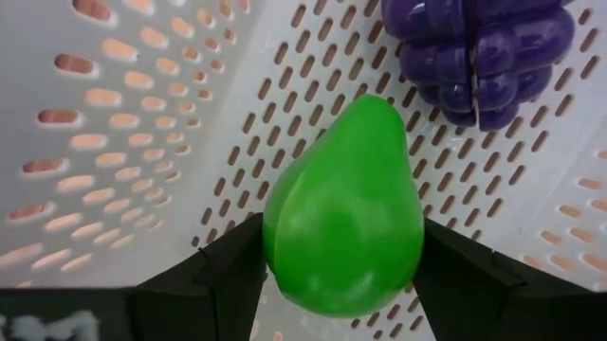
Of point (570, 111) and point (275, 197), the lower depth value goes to point (275, 197).
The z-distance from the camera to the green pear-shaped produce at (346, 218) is 7.3 cm.
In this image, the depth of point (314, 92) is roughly 11.8 cm.
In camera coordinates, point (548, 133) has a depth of 11.3 cm.
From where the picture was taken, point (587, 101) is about 10.9 cm away.
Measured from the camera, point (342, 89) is 11.7 cm away.
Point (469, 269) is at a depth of 6.8 cm.
